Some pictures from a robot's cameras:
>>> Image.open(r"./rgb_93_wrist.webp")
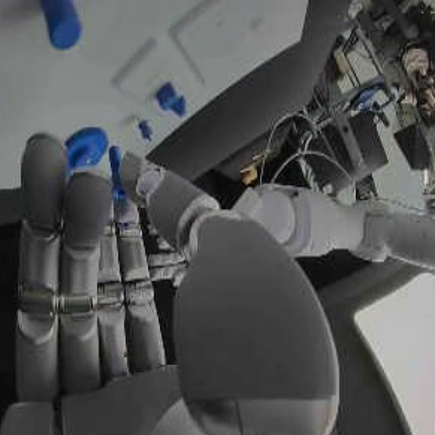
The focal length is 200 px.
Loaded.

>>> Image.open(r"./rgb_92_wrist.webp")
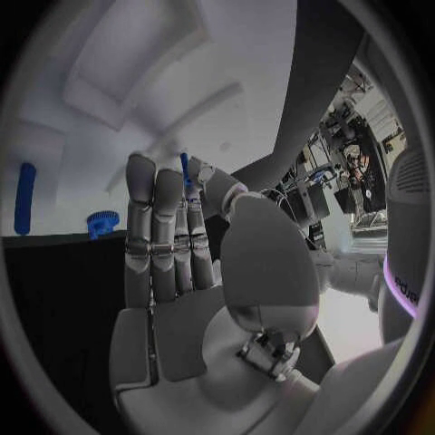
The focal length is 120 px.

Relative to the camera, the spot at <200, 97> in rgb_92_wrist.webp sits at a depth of 3.0 inches.
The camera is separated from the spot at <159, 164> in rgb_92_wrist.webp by 5.0 inches.
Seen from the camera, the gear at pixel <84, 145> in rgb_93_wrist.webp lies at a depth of 7.6 inches.
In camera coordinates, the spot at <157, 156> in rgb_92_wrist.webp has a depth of 4.5 inches.
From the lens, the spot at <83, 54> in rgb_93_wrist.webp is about 4.6 inches away.
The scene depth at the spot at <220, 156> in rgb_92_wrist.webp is 6.5 inches.
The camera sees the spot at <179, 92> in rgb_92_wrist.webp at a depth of 2.7 inches.
